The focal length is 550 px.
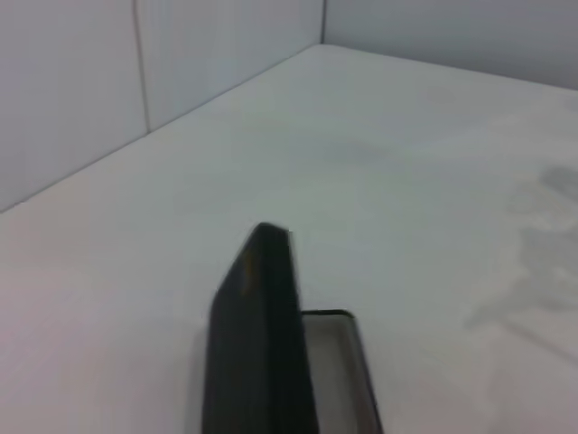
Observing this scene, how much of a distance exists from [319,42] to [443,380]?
614mm

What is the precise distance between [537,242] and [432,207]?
7.9cm

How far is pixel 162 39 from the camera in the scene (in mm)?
495

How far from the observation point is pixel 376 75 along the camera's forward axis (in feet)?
2.280

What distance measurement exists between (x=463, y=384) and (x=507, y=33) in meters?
0.559

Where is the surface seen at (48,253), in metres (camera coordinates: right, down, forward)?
(-0.156, 0.022, 0.368)

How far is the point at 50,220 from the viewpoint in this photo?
401mm

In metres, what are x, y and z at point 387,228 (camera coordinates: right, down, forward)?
(0.078, 0.006, 0.410)

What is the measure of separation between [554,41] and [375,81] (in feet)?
0.758

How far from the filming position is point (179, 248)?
379 millimetres

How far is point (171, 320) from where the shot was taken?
32.1 cm

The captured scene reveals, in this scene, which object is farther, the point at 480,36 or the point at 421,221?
the point at 480,36

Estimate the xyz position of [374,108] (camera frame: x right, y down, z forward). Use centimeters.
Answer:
(10.0, -12.3, 60.6)

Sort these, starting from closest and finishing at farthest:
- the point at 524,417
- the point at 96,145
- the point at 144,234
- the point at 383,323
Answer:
the point at 524,417
the point at 383,323
the point at 144,234
the point at 96,145

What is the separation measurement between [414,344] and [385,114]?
33.6cm

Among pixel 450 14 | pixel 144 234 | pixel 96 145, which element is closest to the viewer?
pixel 144 234

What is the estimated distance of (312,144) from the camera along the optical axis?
52.3 centimetres

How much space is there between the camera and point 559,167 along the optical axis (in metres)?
0.504

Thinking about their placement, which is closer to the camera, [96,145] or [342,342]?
[342,342]

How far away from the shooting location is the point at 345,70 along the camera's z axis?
2.306ft

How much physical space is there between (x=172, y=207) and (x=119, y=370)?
6.25 inches

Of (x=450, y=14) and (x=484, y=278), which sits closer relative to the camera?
(x=484, y=278)

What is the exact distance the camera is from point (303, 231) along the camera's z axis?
0.402 meters
